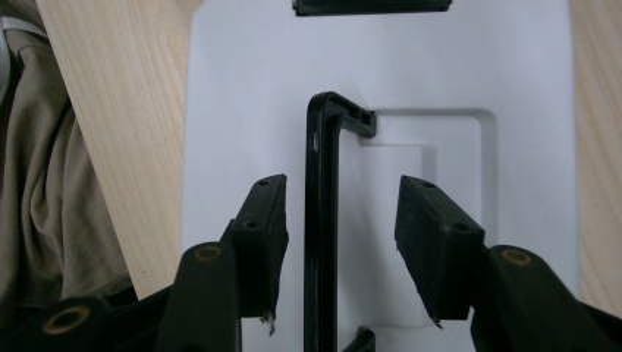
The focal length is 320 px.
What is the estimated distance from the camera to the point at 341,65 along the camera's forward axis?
143 millimetres

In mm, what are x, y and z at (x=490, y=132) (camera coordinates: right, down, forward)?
(79, -19, 138)

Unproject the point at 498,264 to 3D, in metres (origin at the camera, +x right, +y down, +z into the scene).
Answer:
(0.038, 0.018, 0.065)

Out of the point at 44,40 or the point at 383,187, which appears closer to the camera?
the point at 383,187

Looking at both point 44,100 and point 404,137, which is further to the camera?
point 44,100

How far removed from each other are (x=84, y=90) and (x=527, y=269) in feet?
0.725

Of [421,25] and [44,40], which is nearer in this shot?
[421,25]

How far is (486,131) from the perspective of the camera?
13.9cm

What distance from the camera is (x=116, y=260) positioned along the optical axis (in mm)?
291

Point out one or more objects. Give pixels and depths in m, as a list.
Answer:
- black handle (320,220): 0.101 m

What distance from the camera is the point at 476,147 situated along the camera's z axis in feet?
0.461

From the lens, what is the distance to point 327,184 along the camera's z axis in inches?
4.05

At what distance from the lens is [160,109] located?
0.583 feet

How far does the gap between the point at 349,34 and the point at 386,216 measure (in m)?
0.083

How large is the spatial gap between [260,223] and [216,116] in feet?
0.292

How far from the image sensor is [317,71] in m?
0.144

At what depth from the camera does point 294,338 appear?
148 millimetres

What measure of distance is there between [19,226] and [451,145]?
34.3cm
